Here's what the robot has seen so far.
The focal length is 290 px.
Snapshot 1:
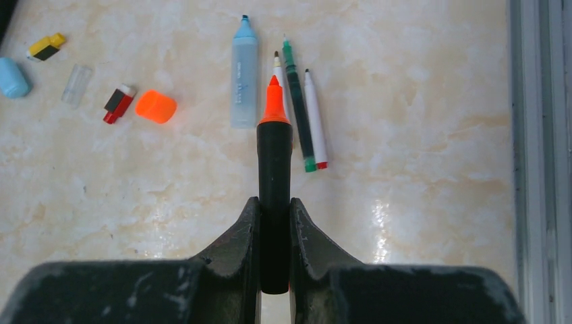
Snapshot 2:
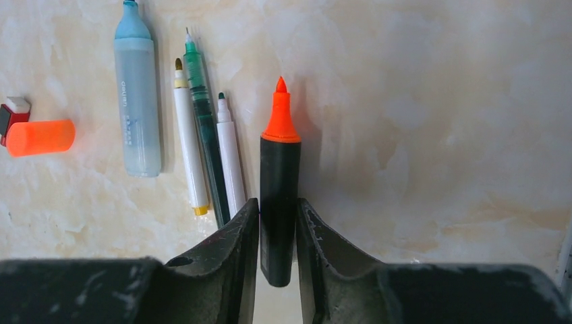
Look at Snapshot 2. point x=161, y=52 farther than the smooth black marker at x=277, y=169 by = 3.6 cm
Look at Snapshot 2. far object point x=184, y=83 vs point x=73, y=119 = point x=73, y=119
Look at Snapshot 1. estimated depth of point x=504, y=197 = 22.0 cm
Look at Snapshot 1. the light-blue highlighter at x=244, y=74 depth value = 25.1 cm
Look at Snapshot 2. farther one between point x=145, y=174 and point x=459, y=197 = point x=145, y=174
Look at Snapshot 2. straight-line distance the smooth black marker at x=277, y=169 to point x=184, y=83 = 7.5 cm
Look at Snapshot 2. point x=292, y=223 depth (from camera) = 14.3 cm
